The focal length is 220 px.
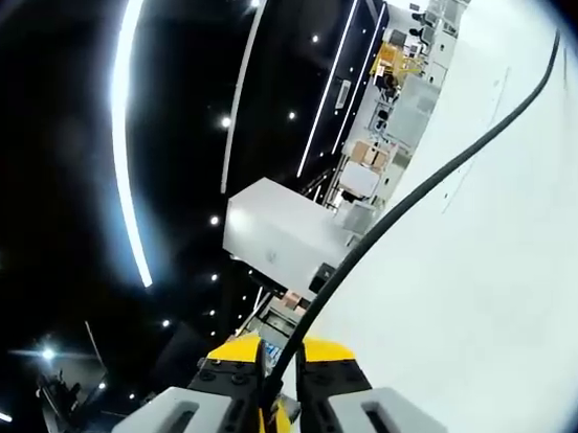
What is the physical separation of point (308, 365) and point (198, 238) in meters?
3.58

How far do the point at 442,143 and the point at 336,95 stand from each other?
512.1 cm

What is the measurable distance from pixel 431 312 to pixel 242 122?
3.32 metres

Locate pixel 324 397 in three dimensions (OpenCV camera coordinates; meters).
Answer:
(0.013, 0.064, 0.058)

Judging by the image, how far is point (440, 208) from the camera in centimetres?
32.0

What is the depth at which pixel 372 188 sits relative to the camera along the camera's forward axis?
7.375ft

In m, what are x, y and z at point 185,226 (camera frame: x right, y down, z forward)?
(-1.499, 0.132, 2.975)

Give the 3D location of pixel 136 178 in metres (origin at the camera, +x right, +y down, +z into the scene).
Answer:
(-1.643, -0.445, 1.966)

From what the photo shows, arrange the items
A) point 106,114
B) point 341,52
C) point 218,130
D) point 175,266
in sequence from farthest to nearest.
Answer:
point 341,52
point 175,266
point 218,130
point 106,114

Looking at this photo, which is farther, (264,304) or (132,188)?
(264,304)

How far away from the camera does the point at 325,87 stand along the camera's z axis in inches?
173.54

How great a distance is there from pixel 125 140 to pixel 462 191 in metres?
1.91

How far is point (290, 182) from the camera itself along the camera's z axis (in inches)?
191.52

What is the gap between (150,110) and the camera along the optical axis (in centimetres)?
171.9

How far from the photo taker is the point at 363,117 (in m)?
4.92

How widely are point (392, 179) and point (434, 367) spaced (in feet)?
7.28

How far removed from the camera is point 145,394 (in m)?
2.97

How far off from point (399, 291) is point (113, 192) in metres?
2.48

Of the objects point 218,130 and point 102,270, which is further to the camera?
point 218,130

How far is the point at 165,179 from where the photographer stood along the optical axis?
235.1cm

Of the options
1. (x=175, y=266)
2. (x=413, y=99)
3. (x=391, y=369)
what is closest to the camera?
(x=391, y=369)

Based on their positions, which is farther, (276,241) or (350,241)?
(276,241)

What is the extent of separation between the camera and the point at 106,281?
196.1 centimetres
